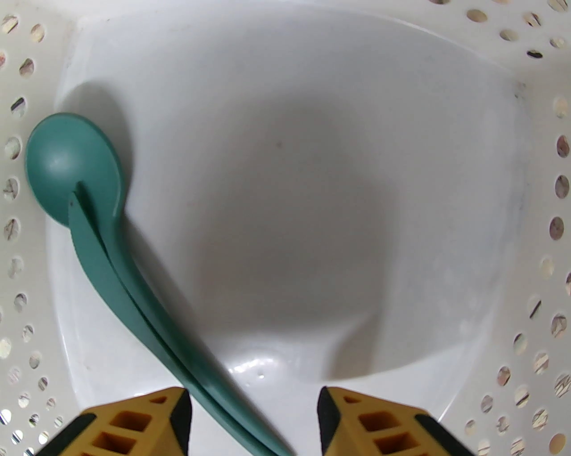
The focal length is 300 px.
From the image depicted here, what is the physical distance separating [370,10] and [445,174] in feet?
0.204

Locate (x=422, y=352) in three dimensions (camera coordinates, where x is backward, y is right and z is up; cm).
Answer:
(-9.5, 6.4, -4.7)

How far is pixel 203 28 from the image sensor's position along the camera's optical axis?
0.079 m

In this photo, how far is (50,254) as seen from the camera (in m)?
0.100

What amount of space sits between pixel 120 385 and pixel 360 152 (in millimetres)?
136

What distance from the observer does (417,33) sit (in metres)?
0.072

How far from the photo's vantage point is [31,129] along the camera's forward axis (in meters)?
0.077

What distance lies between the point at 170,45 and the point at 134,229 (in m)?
0.064

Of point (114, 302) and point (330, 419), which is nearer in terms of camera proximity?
point (330, 419)

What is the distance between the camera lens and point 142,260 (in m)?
0.097

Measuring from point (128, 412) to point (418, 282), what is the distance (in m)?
0.099

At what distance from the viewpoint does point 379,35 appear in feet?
0.245

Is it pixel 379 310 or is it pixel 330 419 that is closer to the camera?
pixel 330 419

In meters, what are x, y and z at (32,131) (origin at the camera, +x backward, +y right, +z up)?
(-0.076, -0.079, 0.035)

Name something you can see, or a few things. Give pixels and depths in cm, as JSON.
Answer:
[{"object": "spoon", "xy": [71, 169], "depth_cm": 8.4}]

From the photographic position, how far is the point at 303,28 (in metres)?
0.077

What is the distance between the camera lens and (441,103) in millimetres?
77
